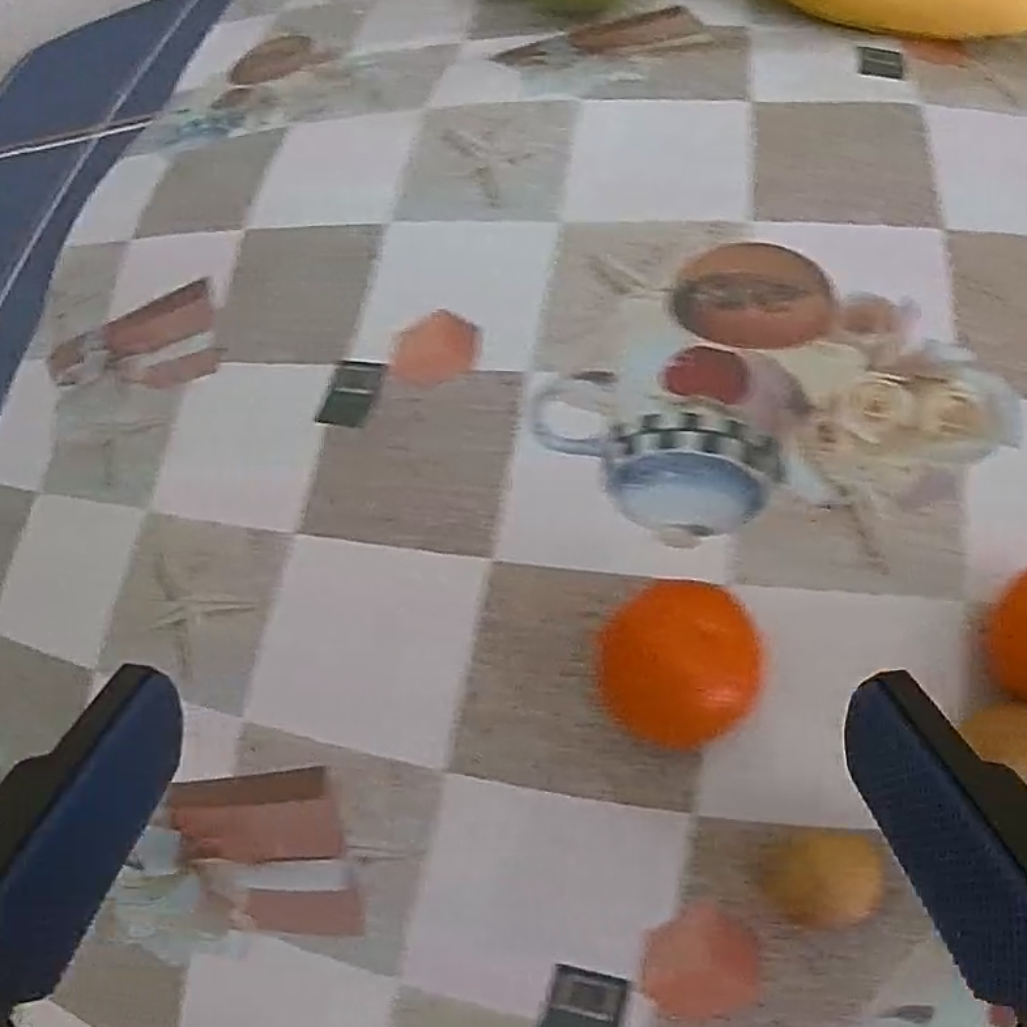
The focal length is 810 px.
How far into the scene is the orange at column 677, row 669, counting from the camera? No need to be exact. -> That's 17 centimeters.
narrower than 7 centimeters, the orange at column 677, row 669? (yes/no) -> Yes.
